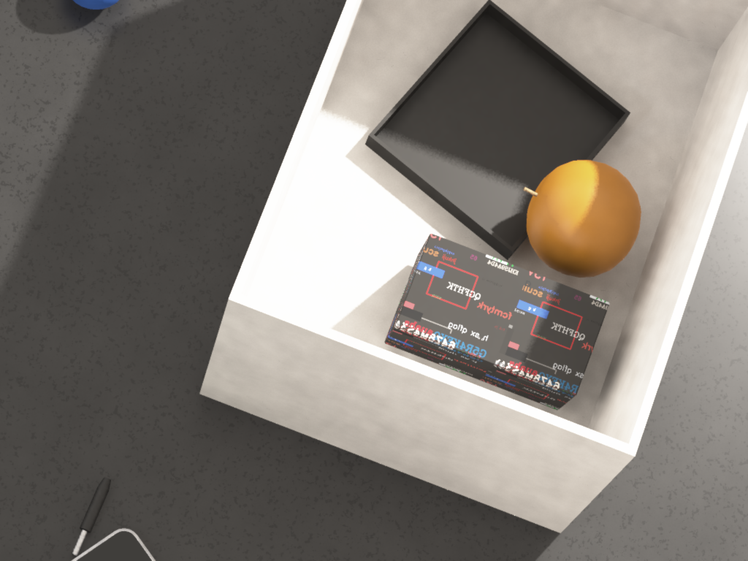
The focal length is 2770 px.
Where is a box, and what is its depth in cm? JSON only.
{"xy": [497, 322], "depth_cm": 181.5}
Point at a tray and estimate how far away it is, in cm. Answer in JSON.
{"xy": [494, 126], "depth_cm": 193.7}
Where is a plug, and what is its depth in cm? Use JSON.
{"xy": [92, 513], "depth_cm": 181.4}
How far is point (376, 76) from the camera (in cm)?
193.9
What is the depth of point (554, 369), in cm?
181.3
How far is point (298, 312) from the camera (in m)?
1.880
